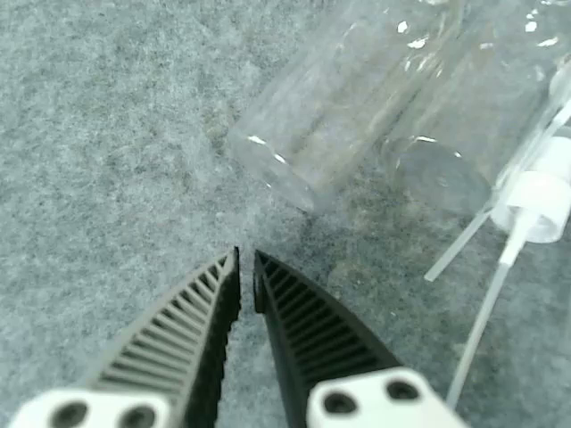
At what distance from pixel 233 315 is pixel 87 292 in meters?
0.063

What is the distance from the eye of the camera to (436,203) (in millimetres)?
149

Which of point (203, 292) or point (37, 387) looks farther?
point (37, 387)

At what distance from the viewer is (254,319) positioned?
0.471ft

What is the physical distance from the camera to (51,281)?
0.488 feet

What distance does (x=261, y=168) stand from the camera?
0.149 m

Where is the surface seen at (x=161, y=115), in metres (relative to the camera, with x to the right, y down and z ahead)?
(-0.049, -0.040, 0.160)

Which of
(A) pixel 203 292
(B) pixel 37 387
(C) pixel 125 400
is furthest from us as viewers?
(B) pixel 37 387

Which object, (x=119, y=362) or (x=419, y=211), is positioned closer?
(x=119, y=362)

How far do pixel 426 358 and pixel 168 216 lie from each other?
106mm

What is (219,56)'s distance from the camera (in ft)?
0.540

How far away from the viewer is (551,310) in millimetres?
141

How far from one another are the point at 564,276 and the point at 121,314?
0.520ft

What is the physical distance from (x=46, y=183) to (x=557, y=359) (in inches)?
7.73

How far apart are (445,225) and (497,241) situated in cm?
1.9

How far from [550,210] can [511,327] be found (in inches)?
1.66

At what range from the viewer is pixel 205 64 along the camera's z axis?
16.4cm

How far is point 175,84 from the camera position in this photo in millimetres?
163

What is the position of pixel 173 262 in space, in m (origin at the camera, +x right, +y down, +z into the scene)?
(-0.041, 0.017, 0.148)

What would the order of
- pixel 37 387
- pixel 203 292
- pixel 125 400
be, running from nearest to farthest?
pixel 125 400 → pixel 203 292 → pixel 37 387

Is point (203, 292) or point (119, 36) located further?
point (119, 36)

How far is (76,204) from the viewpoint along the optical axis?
0.154 m

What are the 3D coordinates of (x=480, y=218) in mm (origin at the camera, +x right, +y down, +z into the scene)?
(72, 1, 148)
